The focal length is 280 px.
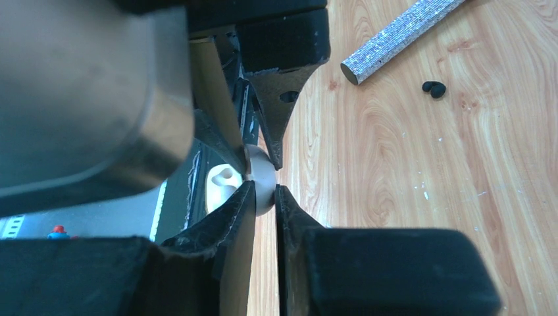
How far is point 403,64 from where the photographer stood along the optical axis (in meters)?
0.387

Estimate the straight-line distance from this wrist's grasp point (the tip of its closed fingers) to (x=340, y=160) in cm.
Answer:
23.1

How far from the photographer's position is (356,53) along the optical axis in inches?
14.86

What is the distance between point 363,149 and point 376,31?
19.9 centimetres

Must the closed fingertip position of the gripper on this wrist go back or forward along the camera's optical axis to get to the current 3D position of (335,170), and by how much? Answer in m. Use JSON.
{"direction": "forward", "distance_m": 0.210}

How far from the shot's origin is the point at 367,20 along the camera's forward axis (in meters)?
0.443

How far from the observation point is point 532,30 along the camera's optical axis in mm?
340

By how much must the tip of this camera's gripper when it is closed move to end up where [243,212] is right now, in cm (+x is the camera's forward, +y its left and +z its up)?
(-4.0, 0.7, -0.4)

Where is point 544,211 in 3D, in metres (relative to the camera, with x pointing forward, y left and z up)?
(0.265, -0.254, -0.052)

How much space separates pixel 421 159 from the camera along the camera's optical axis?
32.6 centimetres

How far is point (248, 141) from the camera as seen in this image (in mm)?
445

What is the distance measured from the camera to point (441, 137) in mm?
327

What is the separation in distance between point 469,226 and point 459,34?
255mm

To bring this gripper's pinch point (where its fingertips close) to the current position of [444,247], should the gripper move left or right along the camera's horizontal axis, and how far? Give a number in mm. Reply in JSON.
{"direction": "right", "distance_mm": 26}

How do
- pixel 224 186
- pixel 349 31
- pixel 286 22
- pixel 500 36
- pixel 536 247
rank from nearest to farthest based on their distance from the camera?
pixel 286 22 → pixel 224 186 → pixel 536 247 → pixel 500 36 → pixel 349 31

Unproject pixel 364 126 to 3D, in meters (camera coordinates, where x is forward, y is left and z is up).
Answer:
(0.369, -0.116, 0.039)

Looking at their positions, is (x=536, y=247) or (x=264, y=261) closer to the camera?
(x=536, y=247)

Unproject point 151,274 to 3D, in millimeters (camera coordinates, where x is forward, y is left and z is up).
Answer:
(39, 18, -17)

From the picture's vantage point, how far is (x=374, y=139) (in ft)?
1.170

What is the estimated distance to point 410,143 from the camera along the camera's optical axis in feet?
1.108

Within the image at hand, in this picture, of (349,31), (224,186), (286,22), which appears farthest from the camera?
(349,31)

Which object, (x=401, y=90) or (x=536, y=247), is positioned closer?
(x=536, y=247)

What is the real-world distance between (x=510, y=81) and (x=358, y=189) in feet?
0.708

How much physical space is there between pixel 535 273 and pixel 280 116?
29.0 centimetres

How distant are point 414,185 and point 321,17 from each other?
29.9 centimetres

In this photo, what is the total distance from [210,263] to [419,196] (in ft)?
1.001

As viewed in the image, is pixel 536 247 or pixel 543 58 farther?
pixel 543 58
